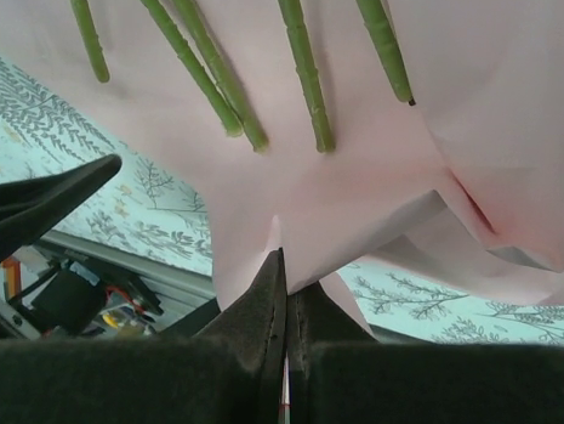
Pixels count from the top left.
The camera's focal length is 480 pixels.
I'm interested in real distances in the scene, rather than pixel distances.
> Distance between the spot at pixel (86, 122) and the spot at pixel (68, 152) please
Roughly 6.0 cm.
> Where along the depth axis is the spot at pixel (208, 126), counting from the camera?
It's roughly 21.2 cm from the lens.
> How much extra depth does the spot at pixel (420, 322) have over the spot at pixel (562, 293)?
The spot at pixel (420, 322) is farther by 8.4 cm.
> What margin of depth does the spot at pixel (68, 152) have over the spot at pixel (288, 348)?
The spot at pixel (68, 152) is farther by 24.1 cm.
